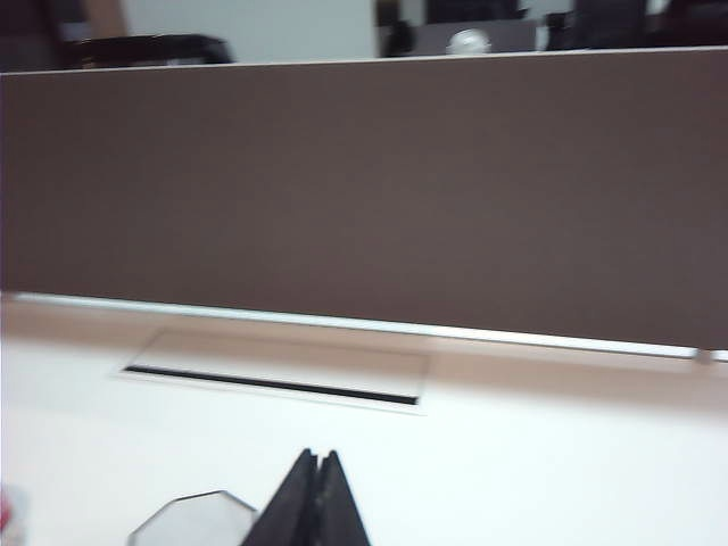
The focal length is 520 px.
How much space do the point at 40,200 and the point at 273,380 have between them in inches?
16.62

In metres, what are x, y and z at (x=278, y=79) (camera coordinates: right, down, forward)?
(-0.100, -0.208, 0.560)

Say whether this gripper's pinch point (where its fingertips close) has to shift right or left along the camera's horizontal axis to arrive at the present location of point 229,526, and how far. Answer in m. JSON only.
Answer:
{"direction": "left", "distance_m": 0.085}

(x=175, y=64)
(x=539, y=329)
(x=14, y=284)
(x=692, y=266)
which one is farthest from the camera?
(x=175, y=64)

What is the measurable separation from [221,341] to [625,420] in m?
0.495

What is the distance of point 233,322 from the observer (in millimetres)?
746

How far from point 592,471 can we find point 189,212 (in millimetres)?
545

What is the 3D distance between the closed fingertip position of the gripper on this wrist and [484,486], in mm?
415

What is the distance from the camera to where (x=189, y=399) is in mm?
593

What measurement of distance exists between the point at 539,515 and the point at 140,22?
7.862 feet

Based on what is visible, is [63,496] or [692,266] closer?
[63,496]

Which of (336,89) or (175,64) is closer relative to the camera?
(336,89)

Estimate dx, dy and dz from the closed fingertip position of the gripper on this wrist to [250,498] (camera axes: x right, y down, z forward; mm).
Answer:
(-98, 166, 369)

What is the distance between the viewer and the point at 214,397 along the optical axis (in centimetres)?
59.5

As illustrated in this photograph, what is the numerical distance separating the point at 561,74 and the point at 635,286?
249mm

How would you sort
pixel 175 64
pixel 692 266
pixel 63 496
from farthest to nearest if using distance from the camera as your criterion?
pixel 175 64
pixel 692 266
pixel 63 496

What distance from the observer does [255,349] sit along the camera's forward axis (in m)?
0.679

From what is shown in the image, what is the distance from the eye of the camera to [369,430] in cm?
53.5

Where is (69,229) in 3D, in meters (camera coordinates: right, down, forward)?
(-0.424, -0.059, 0.733)

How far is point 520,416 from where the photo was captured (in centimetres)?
54.1

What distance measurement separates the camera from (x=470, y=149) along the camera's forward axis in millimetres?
549

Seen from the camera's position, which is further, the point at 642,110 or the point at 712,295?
the point at 712,295

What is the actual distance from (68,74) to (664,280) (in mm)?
723

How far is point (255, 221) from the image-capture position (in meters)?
0.654

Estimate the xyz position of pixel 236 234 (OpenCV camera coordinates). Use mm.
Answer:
(-175, -47, 673)

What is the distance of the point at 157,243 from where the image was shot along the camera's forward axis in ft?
2.330

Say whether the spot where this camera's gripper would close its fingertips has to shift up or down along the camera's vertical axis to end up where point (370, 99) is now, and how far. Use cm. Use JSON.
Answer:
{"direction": "up", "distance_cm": 21.9}
